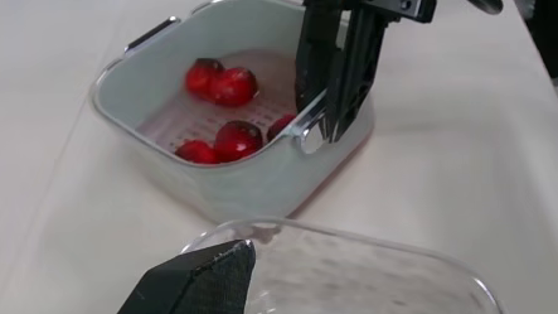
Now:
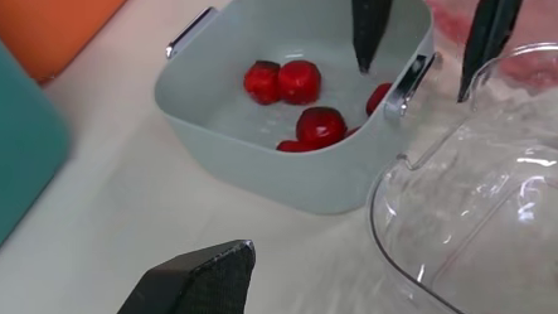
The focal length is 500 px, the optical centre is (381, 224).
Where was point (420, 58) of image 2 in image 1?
moved
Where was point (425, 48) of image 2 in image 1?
moved
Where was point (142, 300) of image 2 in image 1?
on the gripper
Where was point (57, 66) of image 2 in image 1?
out of view
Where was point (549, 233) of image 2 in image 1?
out of view
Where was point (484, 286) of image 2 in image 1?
out of view
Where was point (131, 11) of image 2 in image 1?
out of view
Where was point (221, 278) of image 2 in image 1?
on the gripper
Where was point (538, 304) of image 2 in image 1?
out of view
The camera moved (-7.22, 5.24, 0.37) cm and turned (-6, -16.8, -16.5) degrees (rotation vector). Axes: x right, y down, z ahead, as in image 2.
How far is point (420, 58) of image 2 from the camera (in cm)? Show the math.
Same point in image 1: it moved, so can't triangulate
Depth: about 27.8 cm
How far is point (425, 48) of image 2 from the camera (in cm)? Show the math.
Same point in image 1: it moved, so can't triangulate
Depth: about 27.8 cm
